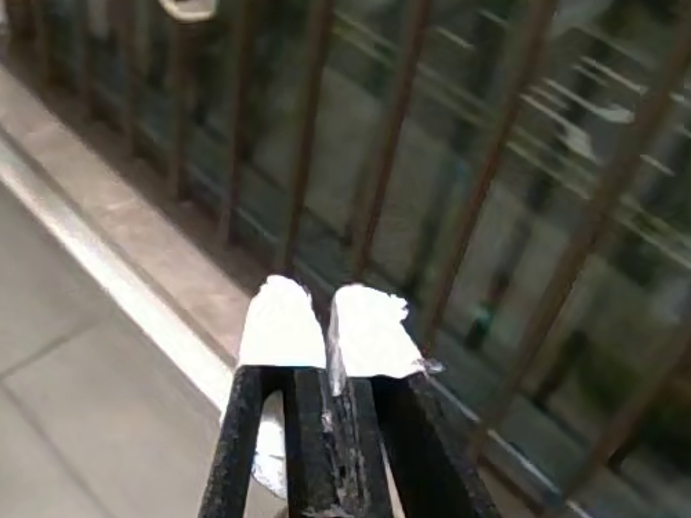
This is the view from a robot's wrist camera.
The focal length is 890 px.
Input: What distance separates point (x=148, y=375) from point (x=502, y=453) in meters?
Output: About 0.7 m
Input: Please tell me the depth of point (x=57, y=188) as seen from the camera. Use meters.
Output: About 1.6 m
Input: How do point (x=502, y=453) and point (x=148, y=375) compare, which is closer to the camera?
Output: Point (x=502, y=453)
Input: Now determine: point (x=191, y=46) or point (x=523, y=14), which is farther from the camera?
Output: Point (x=191, y=46)
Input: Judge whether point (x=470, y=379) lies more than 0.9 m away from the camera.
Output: Yes
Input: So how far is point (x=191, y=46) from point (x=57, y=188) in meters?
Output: About 0.5 m
